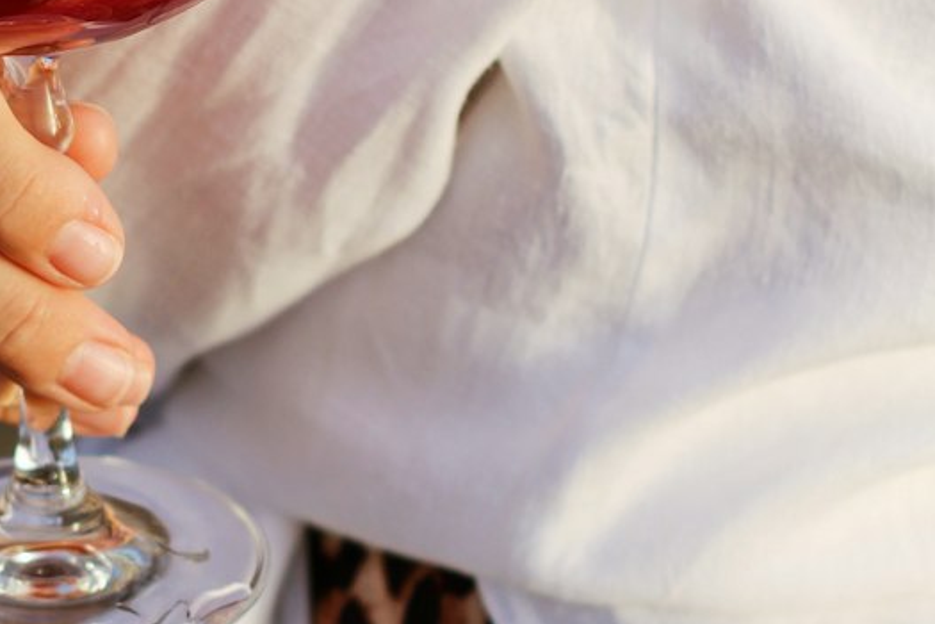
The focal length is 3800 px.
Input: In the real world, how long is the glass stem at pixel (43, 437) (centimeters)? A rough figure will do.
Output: approximately 7 centimeters
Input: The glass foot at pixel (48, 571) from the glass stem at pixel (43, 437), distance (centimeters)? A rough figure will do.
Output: approximately 2 centimeters
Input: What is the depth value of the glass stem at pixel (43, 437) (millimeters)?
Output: approximately 599 millimeters
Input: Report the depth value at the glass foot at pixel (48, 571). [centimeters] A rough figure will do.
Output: approximately 60 centimeters
